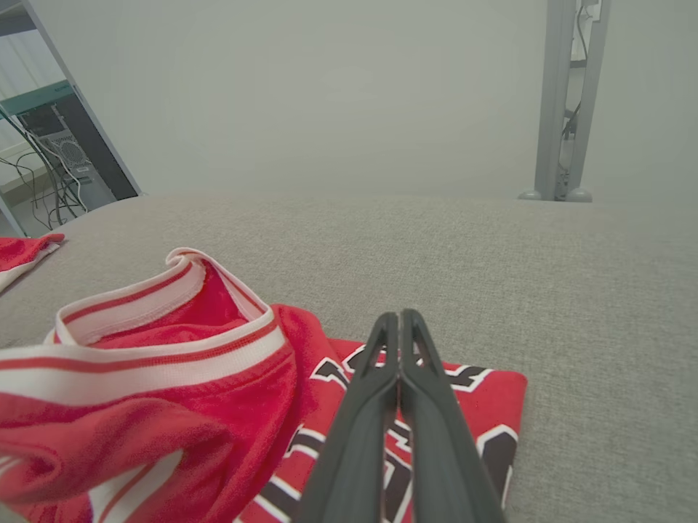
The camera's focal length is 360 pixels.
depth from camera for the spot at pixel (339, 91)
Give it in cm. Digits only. 63.0
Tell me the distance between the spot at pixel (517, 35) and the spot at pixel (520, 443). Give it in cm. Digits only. 53.1
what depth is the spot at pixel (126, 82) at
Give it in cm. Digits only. 81.8
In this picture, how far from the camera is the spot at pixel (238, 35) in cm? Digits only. 65.4
